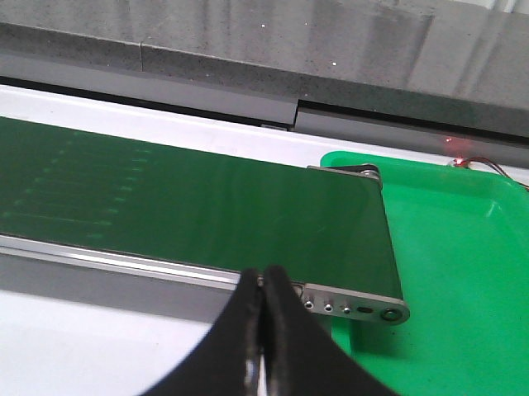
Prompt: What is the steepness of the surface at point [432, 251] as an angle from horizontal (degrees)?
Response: 2

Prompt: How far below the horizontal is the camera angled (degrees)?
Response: 41

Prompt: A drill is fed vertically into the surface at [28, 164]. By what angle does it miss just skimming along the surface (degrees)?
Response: 89

